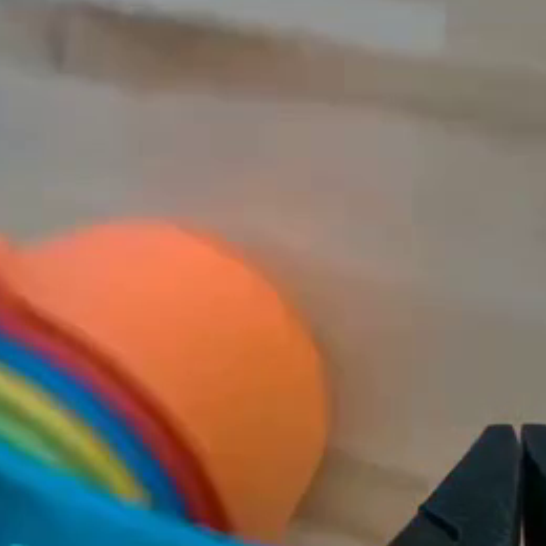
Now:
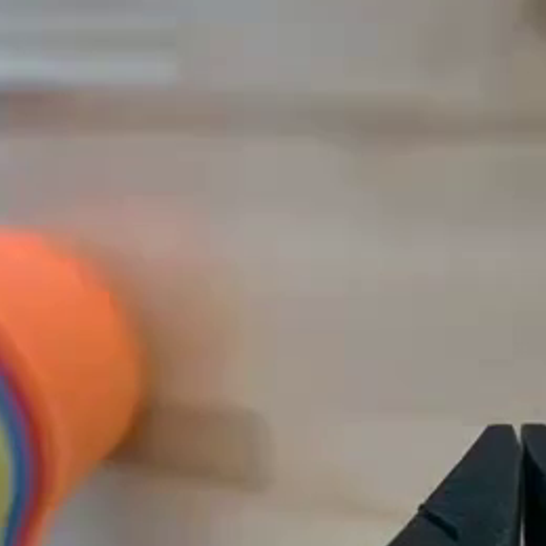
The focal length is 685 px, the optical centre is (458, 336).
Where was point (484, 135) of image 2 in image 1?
out of view
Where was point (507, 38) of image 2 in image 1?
out of view
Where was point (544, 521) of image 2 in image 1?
on the gripper
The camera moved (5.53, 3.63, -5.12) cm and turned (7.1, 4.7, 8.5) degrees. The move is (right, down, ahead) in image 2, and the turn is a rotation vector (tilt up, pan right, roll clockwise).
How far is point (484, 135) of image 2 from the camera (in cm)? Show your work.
Match in image 1: out of view, so can't triangulate
Estimated depth: about 17.8 cm
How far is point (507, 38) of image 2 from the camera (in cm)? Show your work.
Match in image 1: out of view, so can't triangulate
Estimated depth: about 16.9 cm
